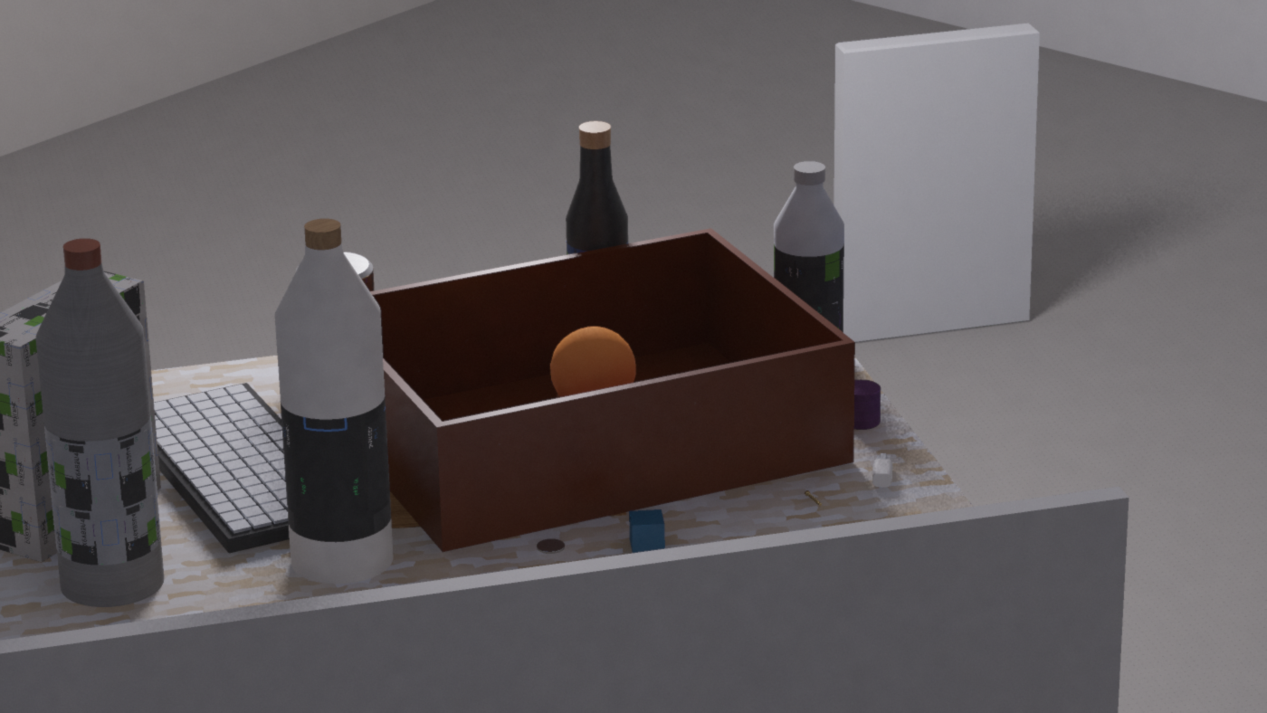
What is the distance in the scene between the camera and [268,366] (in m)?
3.242

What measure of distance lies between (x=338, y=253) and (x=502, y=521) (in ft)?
0.991

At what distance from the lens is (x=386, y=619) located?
2.482m

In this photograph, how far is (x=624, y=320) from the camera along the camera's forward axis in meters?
3.216

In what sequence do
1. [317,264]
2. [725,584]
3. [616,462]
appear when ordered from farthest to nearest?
[616,462] → [317,264] → [725,584]

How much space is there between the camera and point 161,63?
6554mm

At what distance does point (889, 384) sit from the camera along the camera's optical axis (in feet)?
17.413

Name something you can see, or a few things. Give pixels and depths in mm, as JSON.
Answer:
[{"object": "cylinder", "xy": [866, 404], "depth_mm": 3079}, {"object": "keyboard", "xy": [226, 463], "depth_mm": 3006}]

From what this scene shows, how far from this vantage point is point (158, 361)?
543.2 centimetres

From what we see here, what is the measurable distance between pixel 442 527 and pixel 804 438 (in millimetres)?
350

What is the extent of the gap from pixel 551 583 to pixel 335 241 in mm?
397

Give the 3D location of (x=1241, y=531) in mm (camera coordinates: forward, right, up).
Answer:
(4827, 880, -254)

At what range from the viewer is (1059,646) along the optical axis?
264.9 cm

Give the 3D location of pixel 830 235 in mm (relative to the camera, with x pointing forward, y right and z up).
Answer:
(3168, 187, 115)

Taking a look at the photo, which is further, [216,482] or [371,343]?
[216,482]

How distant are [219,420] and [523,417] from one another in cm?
36.8

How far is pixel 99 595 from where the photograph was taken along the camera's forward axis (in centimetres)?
279.7

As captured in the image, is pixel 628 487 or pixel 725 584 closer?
pixel 725 584
